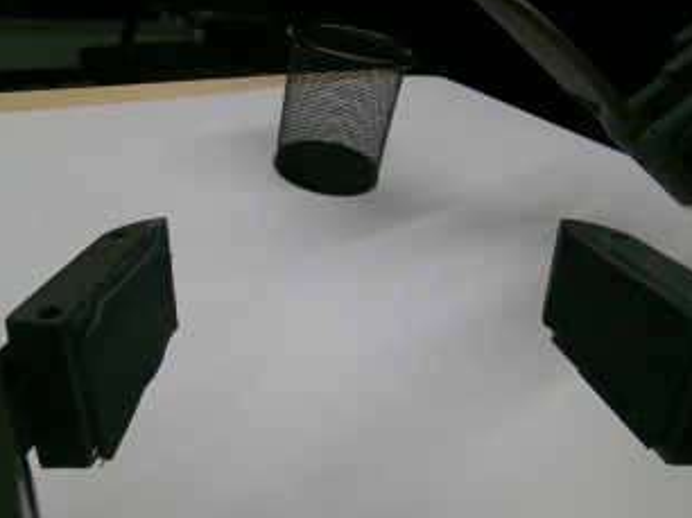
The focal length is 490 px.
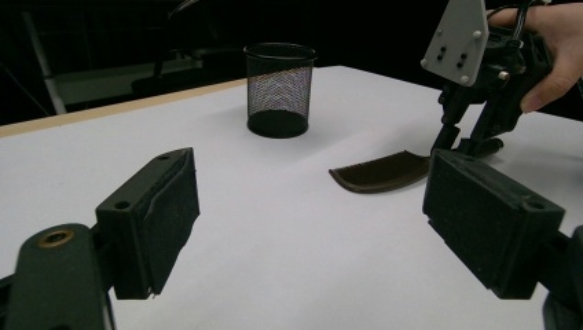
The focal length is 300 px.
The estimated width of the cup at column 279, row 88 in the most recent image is 7.5 cm.
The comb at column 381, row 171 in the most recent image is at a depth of 31.4 cm.
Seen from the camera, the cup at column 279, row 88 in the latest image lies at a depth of 34.3 cm.
